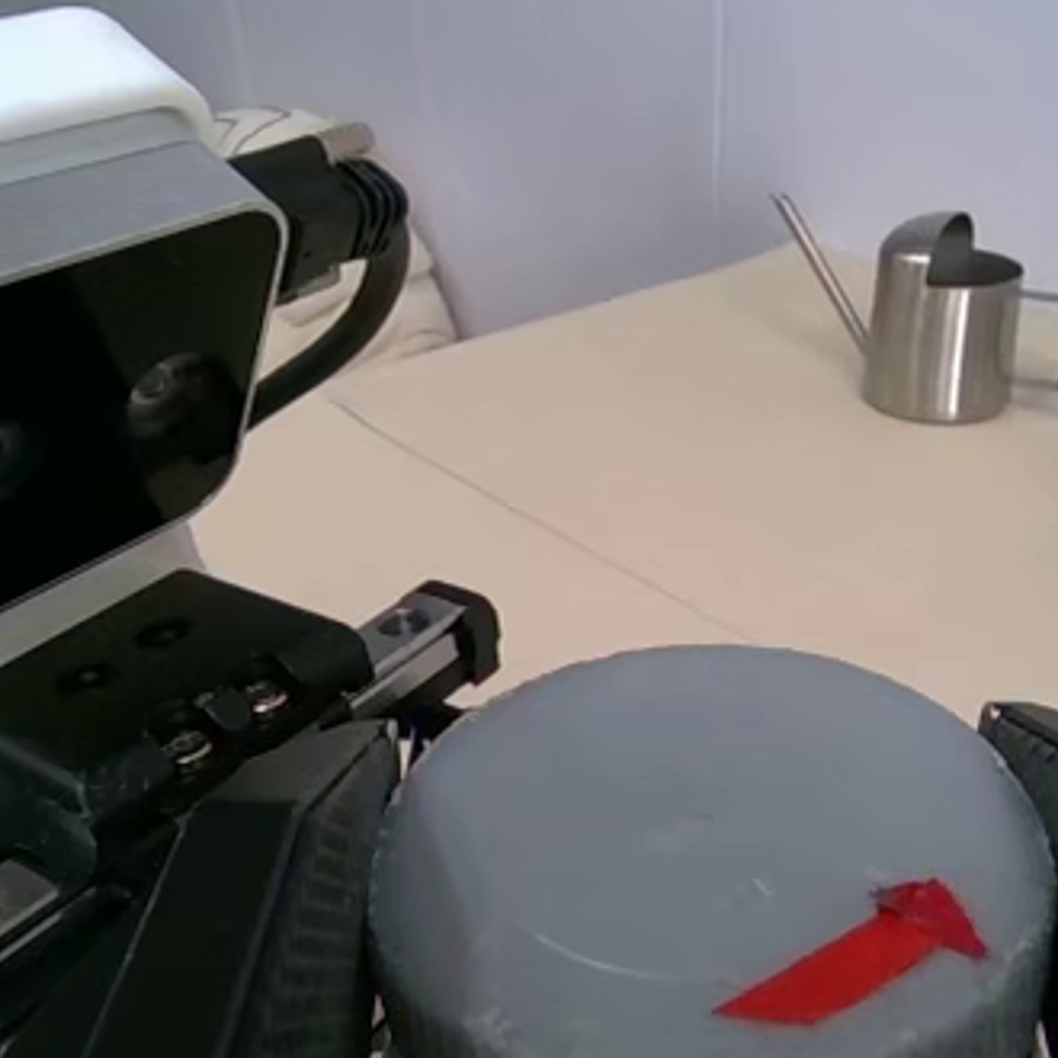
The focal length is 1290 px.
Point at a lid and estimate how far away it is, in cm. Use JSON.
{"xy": [706, 899], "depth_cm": 8.3}
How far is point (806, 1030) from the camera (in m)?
0.074
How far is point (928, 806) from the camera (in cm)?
9.1
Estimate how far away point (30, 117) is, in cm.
10.8
